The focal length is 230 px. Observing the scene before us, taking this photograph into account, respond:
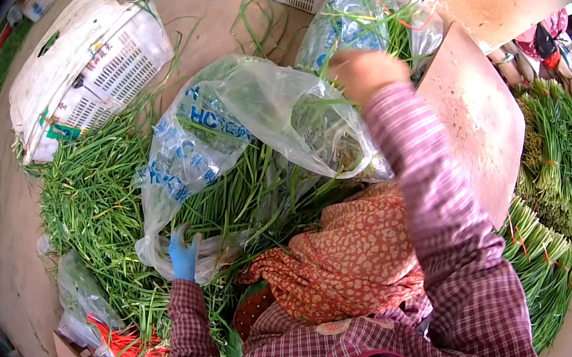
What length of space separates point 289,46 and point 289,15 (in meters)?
0.168

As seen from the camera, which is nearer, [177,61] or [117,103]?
[117,103]

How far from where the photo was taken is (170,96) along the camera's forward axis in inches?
28.45

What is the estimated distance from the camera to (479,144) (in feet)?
1.250

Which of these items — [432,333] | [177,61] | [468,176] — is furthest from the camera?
[177,61]

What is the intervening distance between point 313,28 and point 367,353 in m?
0.654

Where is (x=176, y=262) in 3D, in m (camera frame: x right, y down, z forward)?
(-0.243, 0.178, 0.437)

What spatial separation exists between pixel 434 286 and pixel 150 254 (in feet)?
1.927

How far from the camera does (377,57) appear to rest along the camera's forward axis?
0.229 metres

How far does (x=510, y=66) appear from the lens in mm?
704

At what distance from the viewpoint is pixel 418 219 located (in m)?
0.235

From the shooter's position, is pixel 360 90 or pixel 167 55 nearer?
pixel 360 90

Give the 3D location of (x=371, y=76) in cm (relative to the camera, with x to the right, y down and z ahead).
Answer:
(9.3, -11.6, 22.8)

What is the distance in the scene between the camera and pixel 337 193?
625 millimetres

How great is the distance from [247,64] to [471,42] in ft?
2.071

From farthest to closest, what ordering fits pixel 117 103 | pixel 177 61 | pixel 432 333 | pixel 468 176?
pixel 177 61 > pixel 117 103 > pixel 468 176 > pixel 432 333

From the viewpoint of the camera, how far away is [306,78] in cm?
41.2

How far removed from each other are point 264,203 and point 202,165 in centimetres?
18.4

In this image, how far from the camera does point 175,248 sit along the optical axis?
17.81 inches

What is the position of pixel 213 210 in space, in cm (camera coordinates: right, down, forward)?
(-20.1, 8.7, 61.4)

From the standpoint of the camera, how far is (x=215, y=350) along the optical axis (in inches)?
13.79

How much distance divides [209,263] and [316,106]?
1.533 ft

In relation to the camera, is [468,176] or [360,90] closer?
[360,90]
